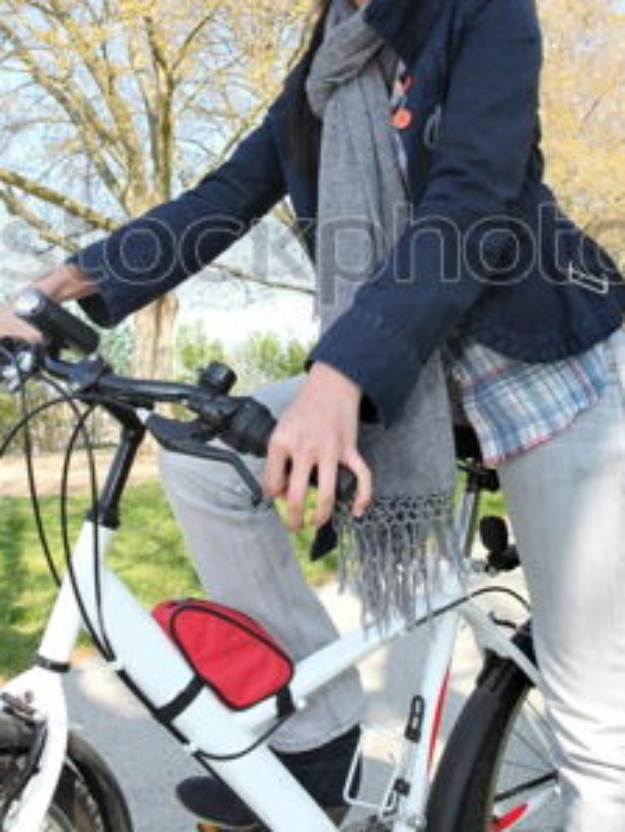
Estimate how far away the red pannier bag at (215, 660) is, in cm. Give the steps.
Opposite edges: (166, 601), (257, 706)
True size ≈ 22.7 cm
Size in pixels = sqrt((257 - 166)^2 + (706 - 601)^2) = 139 px
Focal length ≈ 1200 px
Distance = focal length * true size / size in pixels = 1200 * 22.7 / 139 = 196.0 cm
